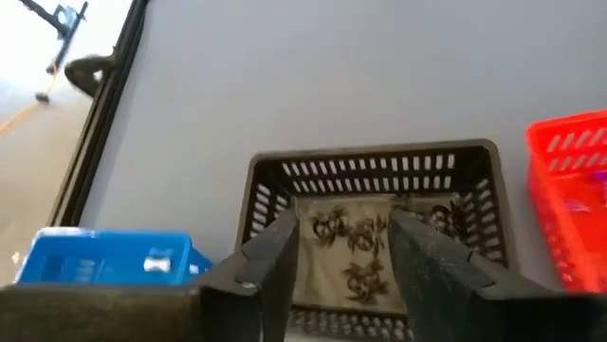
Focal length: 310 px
> Distance of the black perforated tray seen at (275, 180) from the lens?
Roughly 229 mm from the viewpoint.
> Work out how far pixel (426, 40) is from the camera's viewpoint.
Approximately 283 mm.
> Between pixel (126, 123) and pixel (220, 136), which is at greater depth?
My answer is pixel (126, 123).
> How far does pixel (45, 75) lie from the point of view of this shot?
2065 mm.
> Tell me the distance from the viewpoint to pixel (433, 65).
It's about 270 mm away.
> Next, the distance between pixel (571, 248) and the black perforated tray seen at (275, 180).
173 mm or so.
> If I'm looking through this camera, how far away is pixel (413, 284)?
80 mm.
